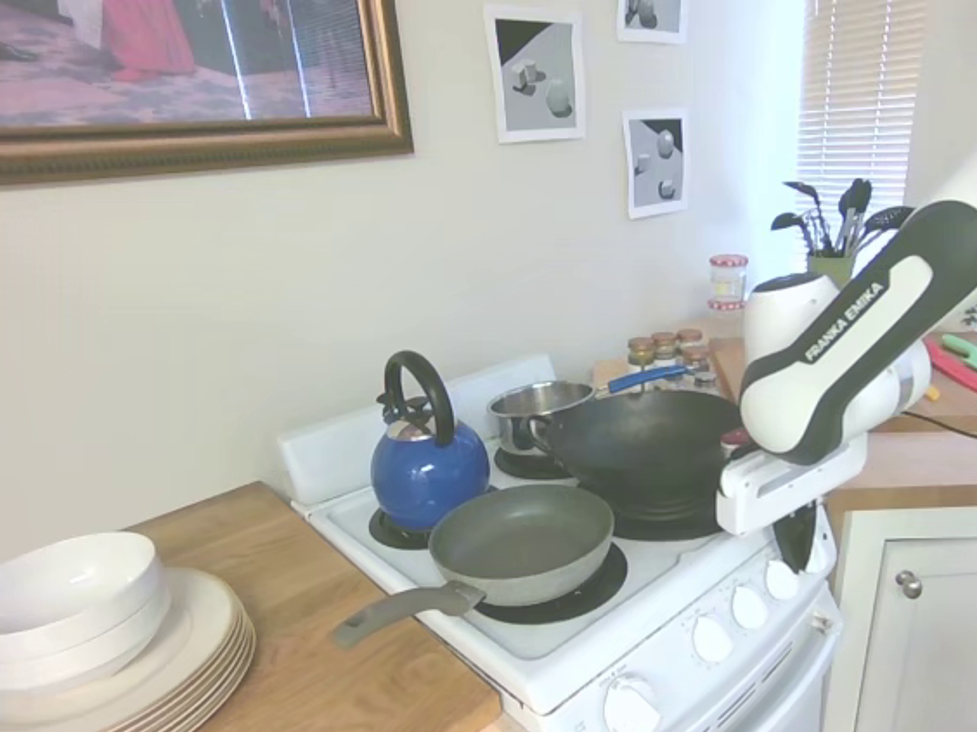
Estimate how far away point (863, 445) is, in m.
0.760
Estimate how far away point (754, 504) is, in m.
0.705
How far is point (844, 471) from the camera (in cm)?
76.1
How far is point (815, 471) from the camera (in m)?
0.737
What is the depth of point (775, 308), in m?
0.639
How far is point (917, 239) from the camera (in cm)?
43.7
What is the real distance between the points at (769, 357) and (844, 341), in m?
0.074
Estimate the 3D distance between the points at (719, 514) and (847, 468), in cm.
16.6
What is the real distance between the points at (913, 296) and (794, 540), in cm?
38.7
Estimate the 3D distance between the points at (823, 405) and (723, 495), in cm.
20.8
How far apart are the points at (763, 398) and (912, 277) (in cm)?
15.2
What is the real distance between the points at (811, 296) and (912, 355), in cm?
10.1
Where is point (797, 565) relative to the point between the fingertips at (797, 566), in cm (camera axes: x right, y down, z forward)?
-0.7, -0.6, -1.8
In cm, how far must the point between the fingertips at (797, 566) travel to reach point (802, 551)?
3.1
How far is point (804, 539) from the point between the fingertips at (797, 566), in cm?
4.5
